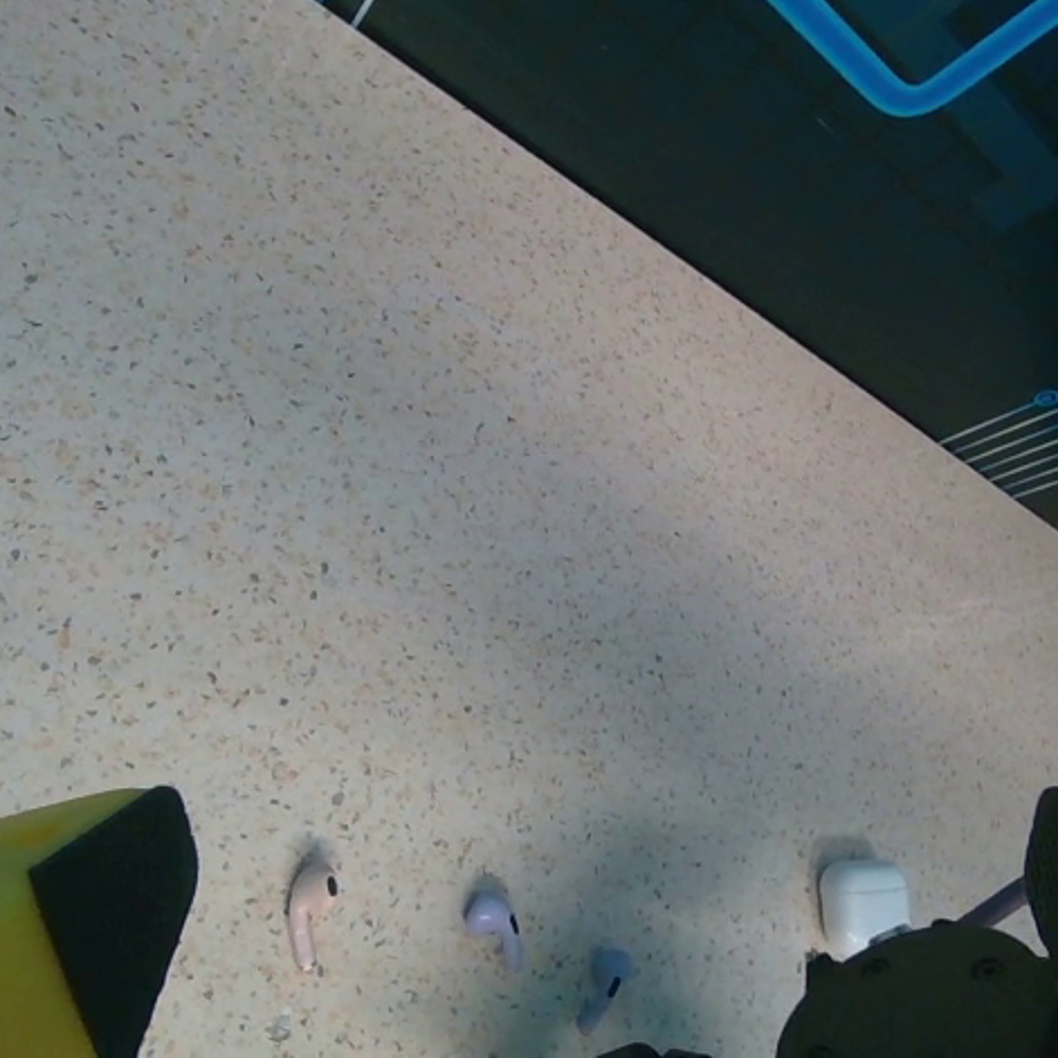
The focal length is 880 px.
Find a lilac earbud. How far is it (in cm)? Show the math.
Pixel: (490, 917)
Edges: (471, 902), (523, 948)
Size in pixels = sqrt((523 - 471)^2 + (948 - 902)^2) = 69 px
True size ≈ 2.6 cm
Distance = focal length * true size / size in pixels = 880 * 2.6 / 69 = 33.2 cm
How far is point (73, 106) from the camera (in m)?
0.321
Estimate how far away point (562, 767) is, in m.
0.370
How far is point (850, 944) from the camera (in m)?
0.427
